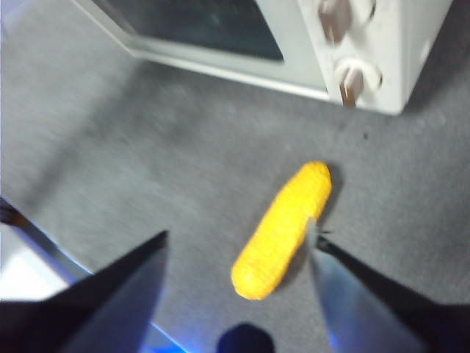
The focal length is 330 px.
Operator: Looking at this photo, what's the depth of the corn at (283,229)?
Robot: The depth is 28.3 cm.
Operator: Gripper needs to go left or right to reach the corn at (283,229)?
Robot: right
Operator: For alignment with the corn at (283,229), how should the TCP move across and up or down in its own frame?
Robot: Shift 3.7 cm to the right and 7.3 cm down.
